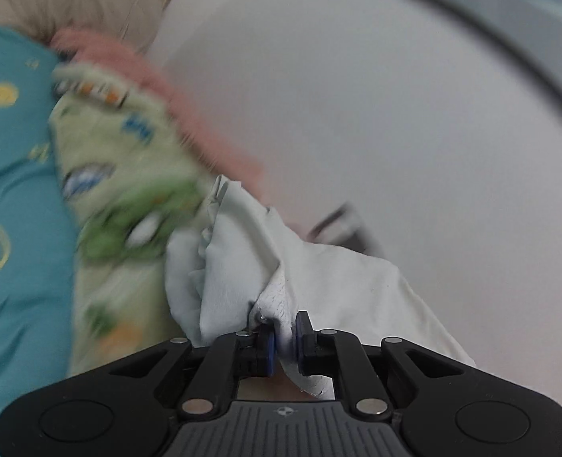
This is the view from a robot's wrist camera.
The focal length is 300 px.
Depth reading at the spot at 407,248?
[a] 231 millimetres
[b] 485 millimetres

b

Between the spot at 474,108 and the spot at 264,40, which is nearer the lens?
[a] the spot at 264,40
[b] the spot at 474,108

b

Is the spot at 106,185 set back farther from the camera than the spot at 147,261?
[a] No
[b] Yes

b

Find the depth of the spot at 466,334.
[a] 197 millimetres
[b] 94 millimetres
[c] 410 millimetres
[d] 45 millimetres

c

Find the depth of the spot at 72,445.
[a] 18 millimetres
[b] 9 millimetres
[c] 36 millimetres

c

How far do you reckon the spot at 407,248 is from the spot at 72,445?
[a] 240 millimetres
[b] 52 millimetres
[c] 519 millimetres
[d] 111 millimetres

c

